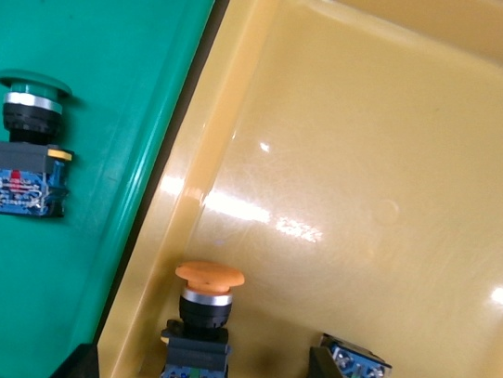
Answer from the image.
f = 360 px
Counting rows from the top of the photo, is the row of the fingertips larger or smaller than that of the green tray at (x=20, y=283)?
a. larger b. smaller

a

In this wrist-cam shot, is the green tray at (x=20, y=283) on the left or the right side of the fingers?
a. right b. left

b

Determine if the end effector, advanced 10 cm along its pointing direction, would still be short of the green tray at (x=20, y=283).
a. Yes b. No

b

